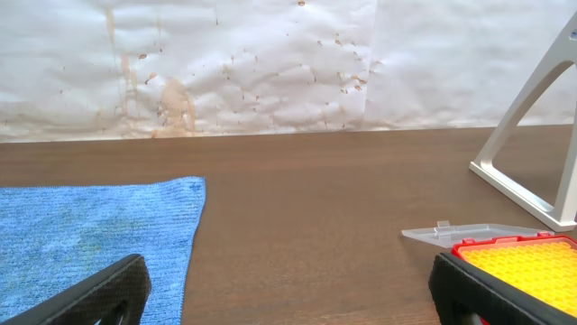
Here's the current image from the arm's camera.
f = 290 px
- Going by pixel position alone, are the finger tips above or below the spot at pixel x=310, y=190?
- below
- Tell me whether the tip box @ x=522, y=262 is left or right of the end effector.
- right
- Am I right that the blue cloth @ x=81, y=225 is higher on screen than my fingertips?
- yes
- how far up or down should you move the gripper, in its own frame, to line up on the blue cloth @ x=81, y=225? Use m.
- 0.153 m down
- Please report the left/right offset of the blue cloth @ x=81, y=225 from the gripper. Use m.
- 0.261 m to the left
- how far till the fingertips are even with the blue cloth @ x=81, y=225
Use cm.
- about 19.8 cm
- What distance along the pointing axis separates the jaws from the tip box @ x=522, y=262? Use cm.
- about 14.5 cm
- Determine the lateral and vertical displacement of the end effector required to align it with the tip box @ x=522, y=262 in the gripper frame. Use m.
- 0.216 m to the right / 0.129 m down
